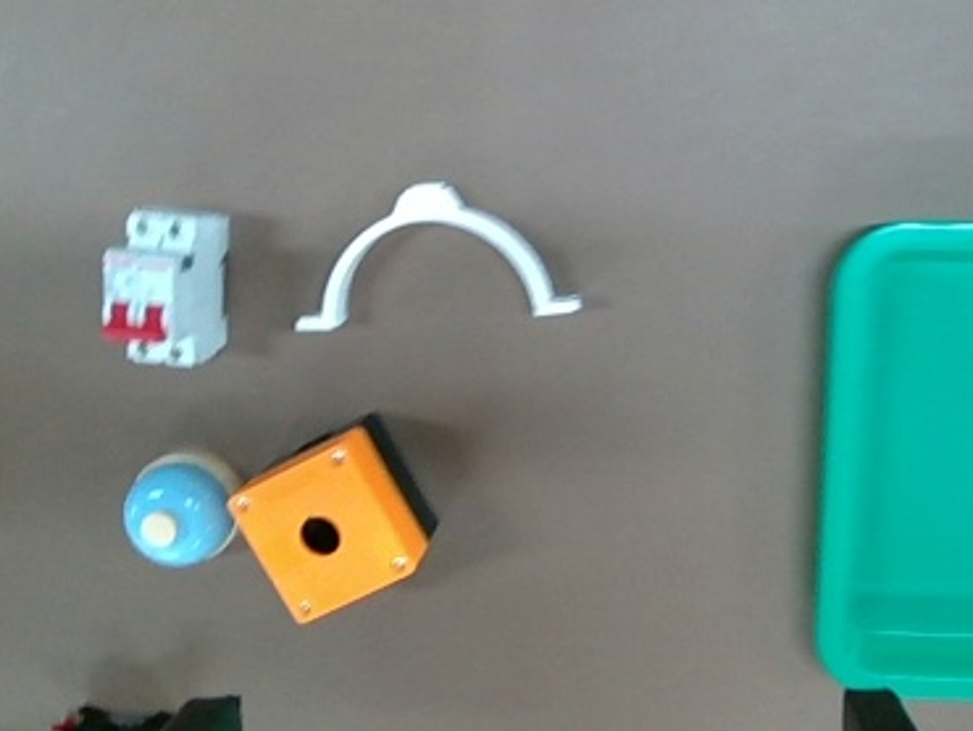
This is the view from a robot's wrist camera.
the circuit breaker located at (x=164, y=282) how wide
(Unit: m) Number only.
0.062
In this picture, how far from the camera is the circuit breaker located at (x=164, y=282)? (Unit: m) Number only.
0.501
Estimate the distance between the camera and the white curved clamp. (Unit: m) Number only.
0.535
